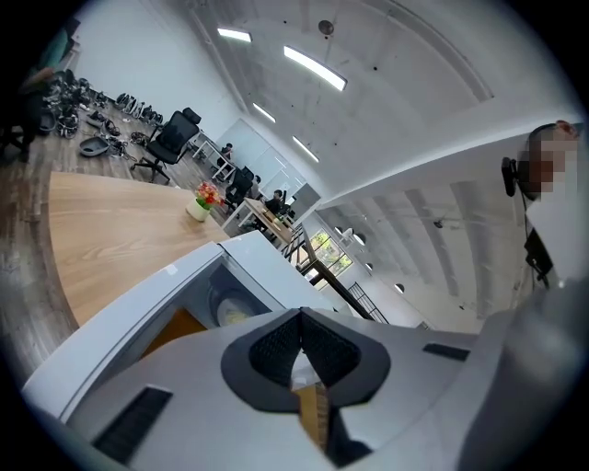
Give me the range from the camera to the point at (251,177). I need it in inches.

102.5 inches

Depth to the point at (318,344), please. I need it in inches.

3.2 inches

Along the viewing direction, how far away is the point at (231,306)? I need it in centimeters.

39.0 centimeters

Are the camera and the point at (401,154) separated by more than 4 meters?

no

